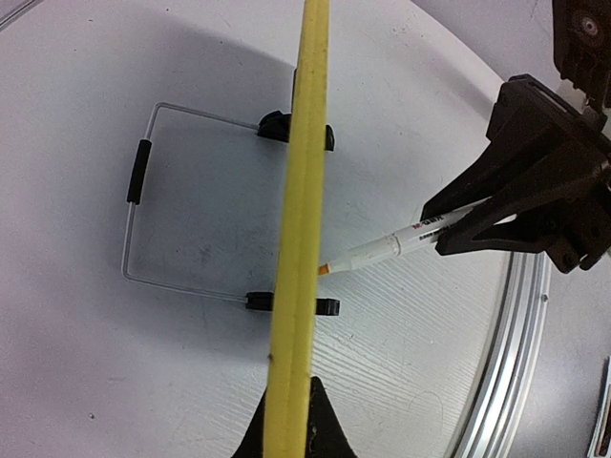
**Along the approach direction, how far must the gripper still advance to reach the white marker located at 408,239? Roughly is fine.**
~5 cm

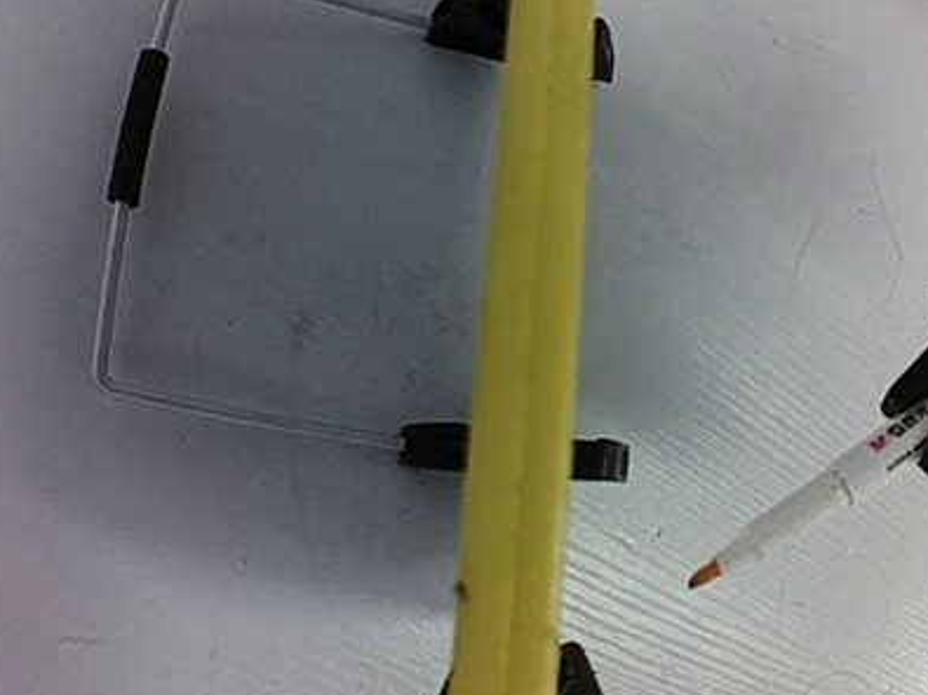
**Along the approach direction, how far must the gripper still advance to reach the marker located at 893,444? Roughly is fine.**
~5 cm

